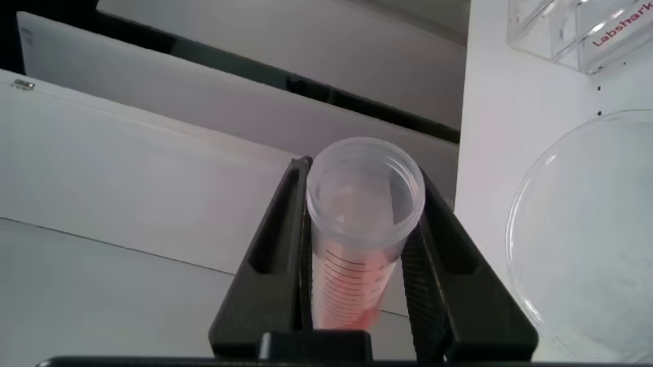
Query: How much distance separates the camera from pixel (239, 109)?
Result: Around 1.051 metres.
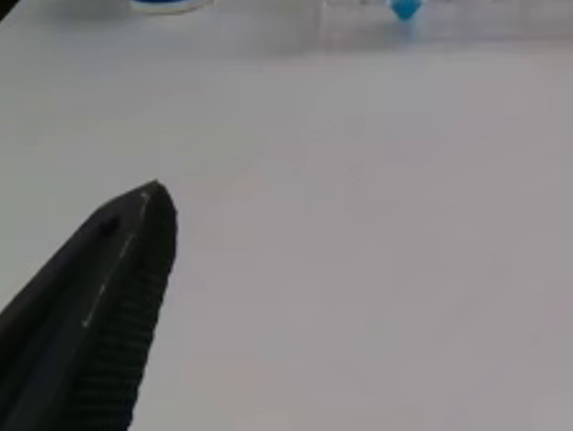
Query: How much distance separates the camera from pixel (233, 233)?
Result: Around 0.366 metres.
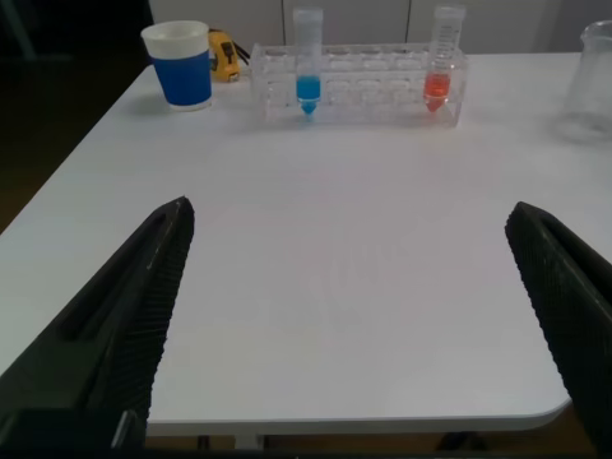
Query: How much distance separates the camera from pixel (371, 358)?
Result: Around 0.251 metres.
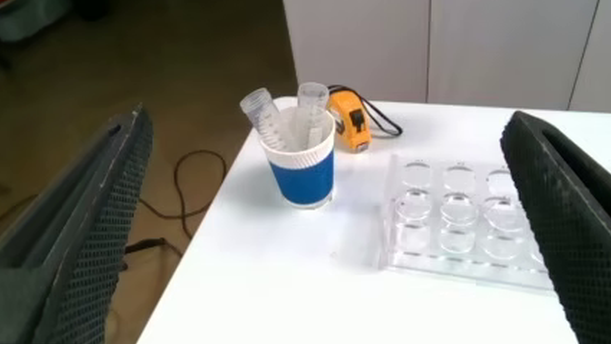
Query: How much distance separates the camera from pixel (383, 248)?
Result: Around 0.459 metres.
